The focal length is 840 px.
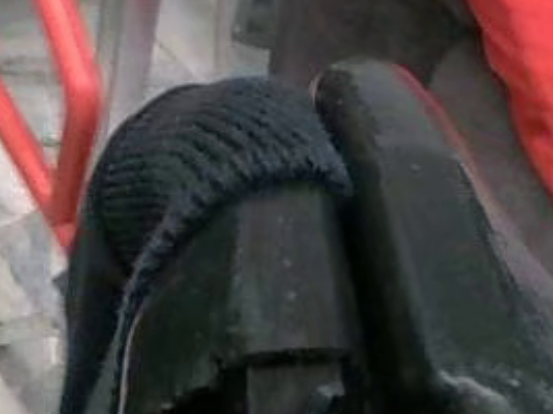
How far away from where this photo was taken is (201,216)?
0.06m

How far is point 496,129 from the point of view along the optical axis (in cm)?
70.2

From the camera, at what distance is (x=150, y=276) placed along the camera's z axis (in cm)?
6.5

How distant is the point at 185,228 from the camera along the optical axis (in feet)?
0.21

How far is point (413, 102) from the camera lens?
0.08m

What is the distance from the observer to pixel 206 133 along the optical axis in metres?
0.07

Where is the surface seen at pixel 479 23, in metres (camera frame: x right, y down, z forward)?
(0.160, -0.146, 0.675)

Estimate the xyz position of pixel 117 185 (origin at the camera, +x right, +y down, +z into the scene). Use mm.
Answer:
(-15, -2, 79)

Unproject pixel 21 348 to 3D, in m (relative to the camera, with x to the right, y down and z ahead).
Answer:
(-0.271, 0.151, 0.879)

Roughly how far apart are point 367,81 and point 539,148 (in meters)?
0.60

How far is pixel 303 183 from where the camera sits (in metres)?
0.07

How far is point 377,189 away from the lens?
0.07 metres

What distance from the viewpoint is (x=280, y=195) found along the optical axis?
0.07 metres
